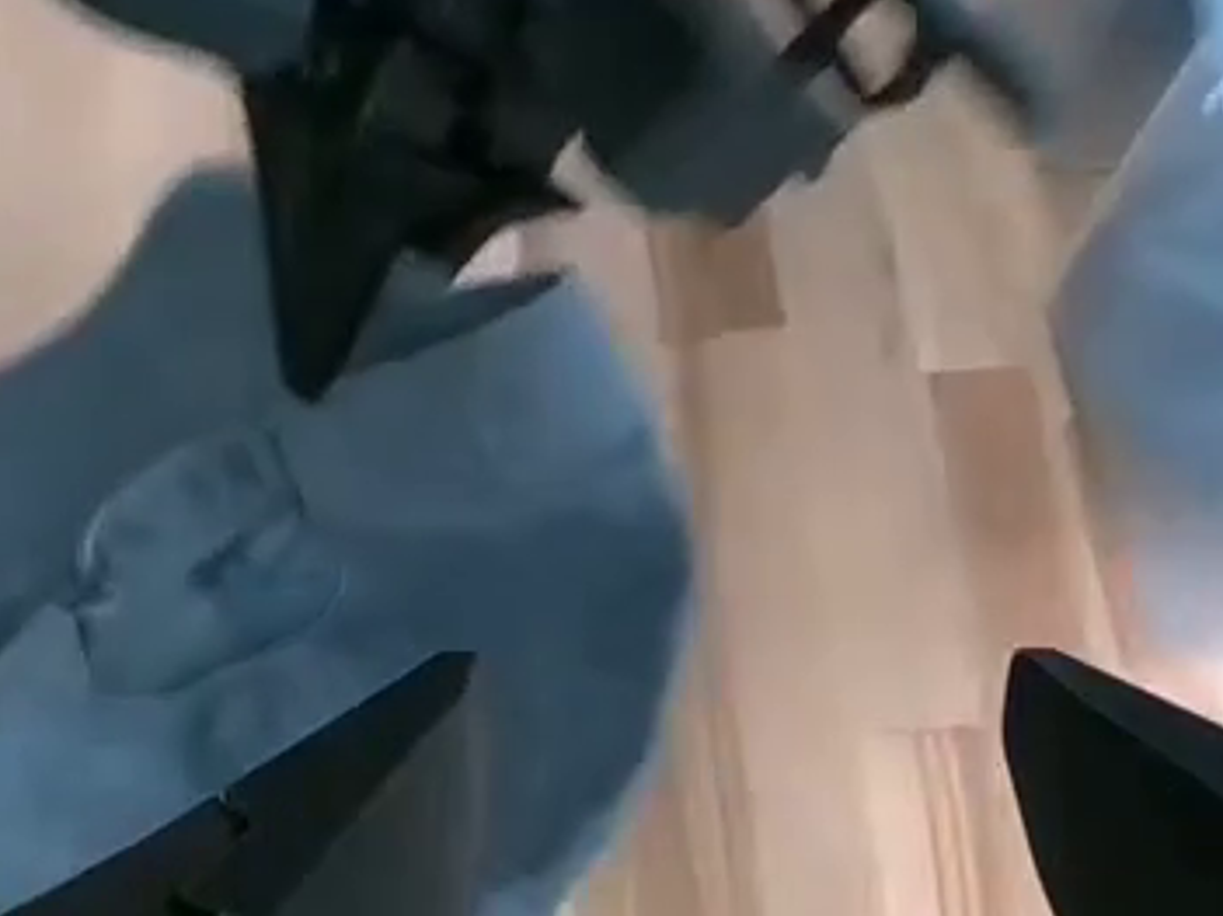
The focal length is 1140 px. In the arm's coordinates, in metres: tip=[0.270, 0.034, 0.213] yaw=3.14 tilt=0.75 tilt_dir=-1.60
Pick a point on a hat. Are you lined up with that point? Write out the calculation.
Hat: at (221, 600)
Spot straight below the gripper: (667, 878)
Error right in the picture ≈ -0.126 m
Error up in the picture ≈ 0.070 m
Picture right, in the arm's axes = (cos(yaw), sin(yaw)) = (cos(3.14), sin(3.14)) = (-1.000, 0.002)
Picture up, in the arm's axes = (-sin(yaw), cos(yaw)) = (-0.002, -1.000)
Move = error right × picture right + error up × picture up = -0.126 × (-1.000, 0.002) + 0.070 × (-0.002, -1.000) = (0.126, -0.070) m
Target = tip + move = (0.270, 0.034) + (0.126, -0.070) = (0.396, -0.036) m
Length of the move = √(0.126² + (-0.070)²) = 0.144 m
Lined up (within 0.02 m)? 0.144 ≥ 0.02, so no
